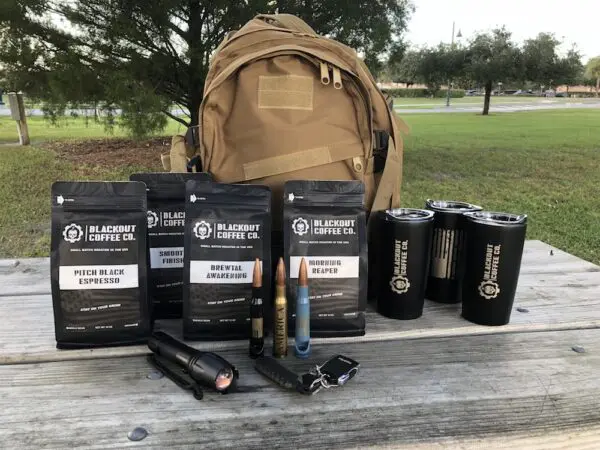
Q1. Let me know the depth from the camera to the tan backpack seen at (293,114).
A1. 1249 mm.

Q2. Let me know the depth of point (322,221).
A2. 1155 mm.

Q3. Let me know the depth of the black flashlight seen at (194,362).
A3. 1030 mm.

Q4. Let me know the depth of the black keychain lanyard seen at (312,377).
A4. 1028 mm.

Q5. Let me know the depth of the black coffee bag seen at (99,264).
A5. 1097 mm.

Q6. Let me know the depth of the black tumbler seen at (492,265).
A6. 1168 mm.

